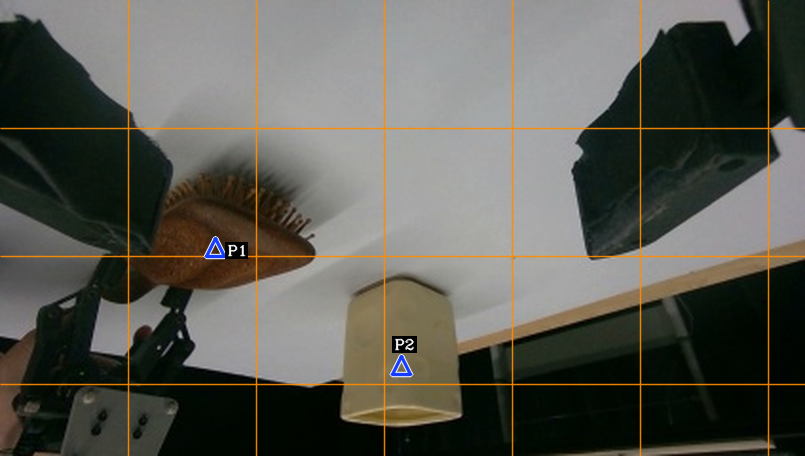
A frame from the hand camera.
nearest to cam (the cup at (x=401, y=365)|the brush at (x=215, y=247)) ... The brush
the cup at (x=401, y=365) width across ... 9.8 centimeters
